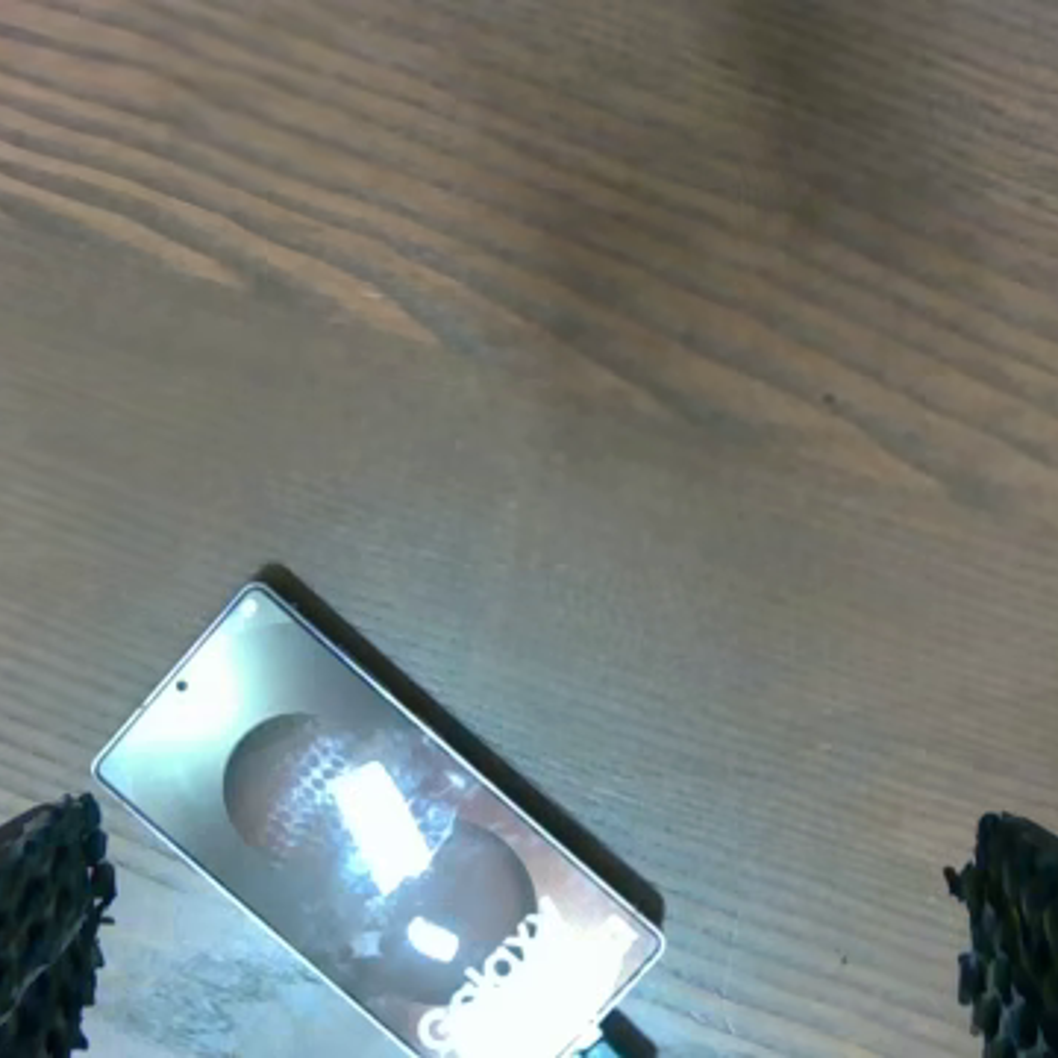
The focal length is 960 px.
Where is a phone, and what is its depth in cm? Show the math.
Location: (277, 765)
Endpoints: (297, 952), (463, 761)
Size in the image = sqrt((463 - 297)^2 + (952 - 761)^2) = 253 px
Actual size: about 7.7 cm
Distance from the camera = focal length * actual size / size in the image = 960 * 7.7 / 253 = 29.2 cm
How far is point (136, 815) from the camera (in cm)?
27.9
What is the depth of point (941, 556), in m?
0.291
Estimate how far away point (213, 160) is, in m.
0.284
